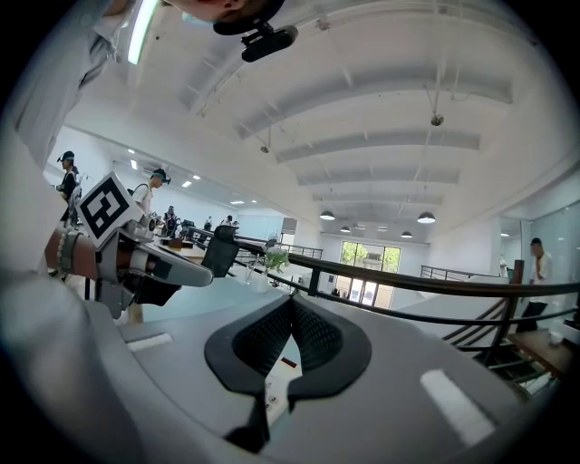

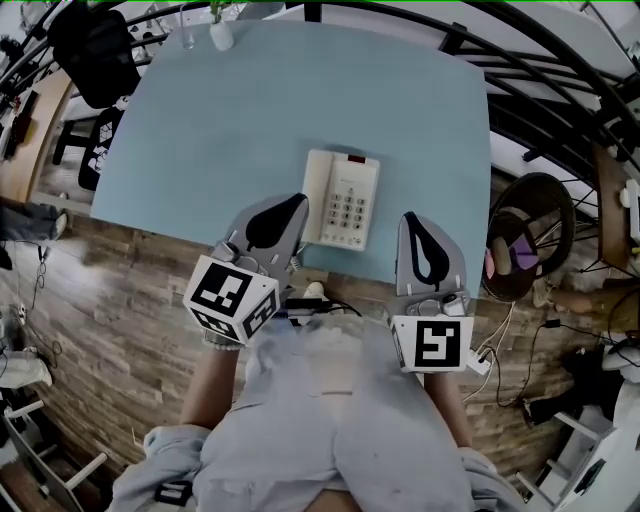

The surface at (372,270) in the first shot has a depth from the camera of 0.74 m.
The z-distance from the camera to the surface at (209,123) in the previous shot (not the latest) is 2.64 m.
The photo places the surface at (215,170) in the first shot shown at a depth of 3.18 m.
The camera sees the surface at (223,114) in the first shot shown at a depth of 2.45 m.
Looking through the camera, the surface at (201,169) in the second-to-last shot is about 2.92 m away.
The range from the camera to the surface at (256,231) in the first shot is 5.82 m.
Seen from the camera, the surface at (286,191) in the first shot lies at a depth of 5.20 m.
